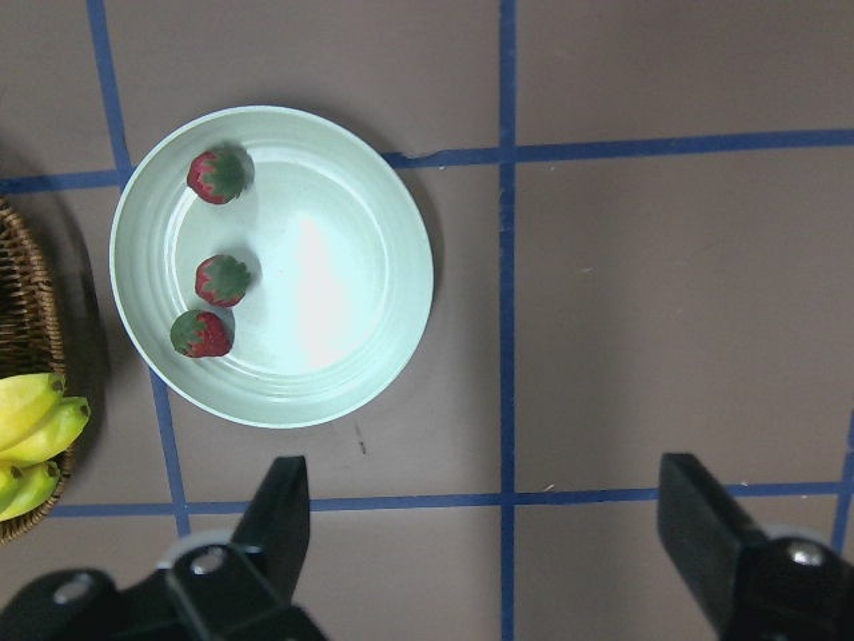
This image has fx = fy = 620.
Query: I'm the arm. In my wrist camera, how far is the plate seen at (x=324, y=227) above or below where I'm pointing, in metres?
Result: Up: 0.046 m.
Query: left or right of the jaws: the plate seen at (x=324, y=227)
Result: Left.
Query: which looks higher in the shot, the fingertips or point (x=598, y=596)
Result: The fingertips.
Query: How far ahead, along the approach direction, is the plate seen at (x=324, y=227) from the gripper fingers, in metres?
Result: 0.243 m.
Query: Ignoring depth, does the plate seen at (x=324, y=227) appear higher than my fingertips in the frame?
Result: Yes.
